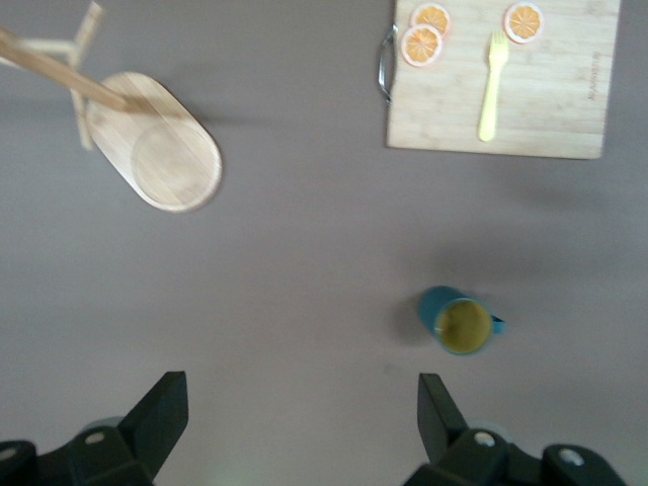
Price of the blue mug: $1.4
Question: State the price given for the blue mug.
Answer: The blue mug is priced at $1.4.

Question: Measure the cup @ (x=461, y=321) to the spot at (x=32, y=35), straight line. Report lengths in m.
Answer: 0.749 metres.

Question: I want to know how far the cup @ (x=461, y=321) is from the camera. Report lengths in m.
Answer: 0.589 metres.

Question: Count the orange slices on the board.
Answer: Three orange slices

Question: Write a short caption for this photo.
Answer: Mug and wooden boards on a grey surface

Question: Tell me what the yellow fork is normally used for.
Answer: It is normally used for picking up and eating food.

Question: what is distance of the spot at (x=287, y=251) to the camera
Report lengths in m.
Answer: 0.610 metres.

